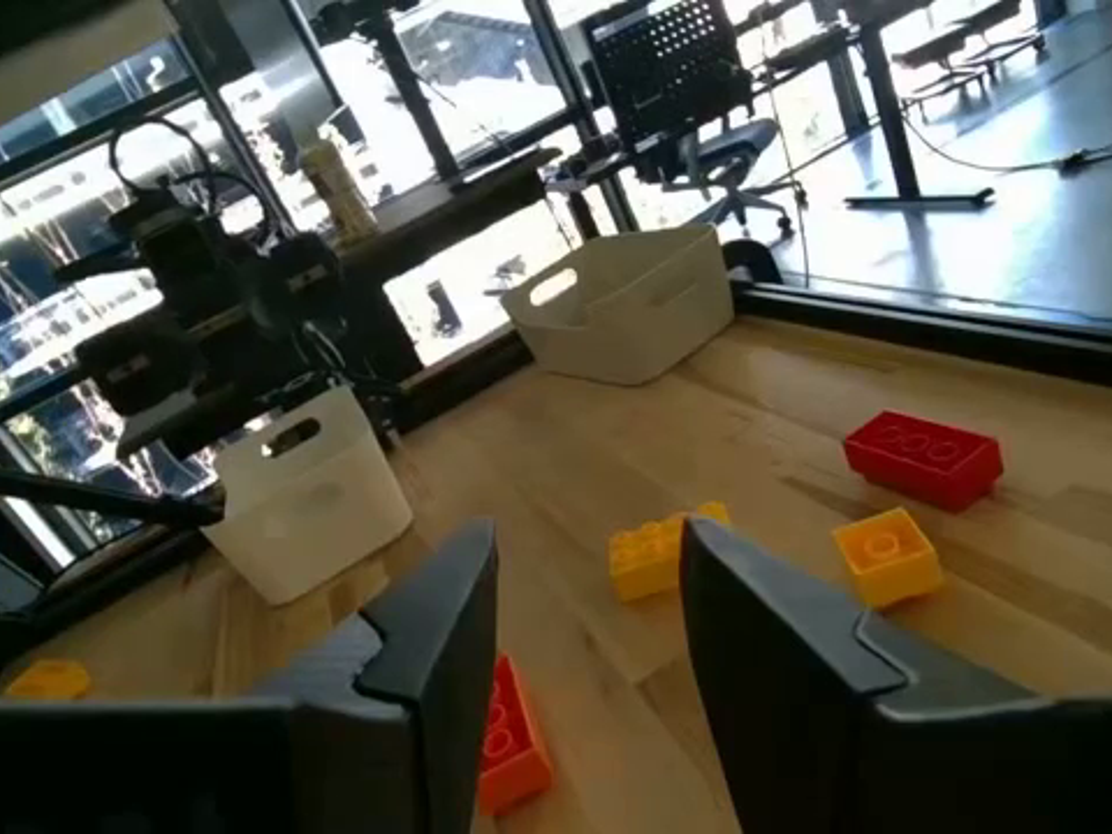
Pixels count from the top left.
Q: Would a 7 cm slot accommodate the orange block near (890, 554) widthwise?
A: yes
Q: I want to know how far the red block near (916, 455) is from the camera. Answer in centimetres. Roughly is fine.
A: Somewhere near 35 cm.
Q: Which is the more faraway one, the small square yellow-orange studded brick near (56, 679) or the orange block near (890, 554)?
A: The small square yellow-orange studded brick is the farther one.
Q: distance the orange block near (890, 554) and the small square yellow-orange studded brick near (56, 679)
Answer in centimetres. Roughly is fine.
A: Best guess: 60 cm.
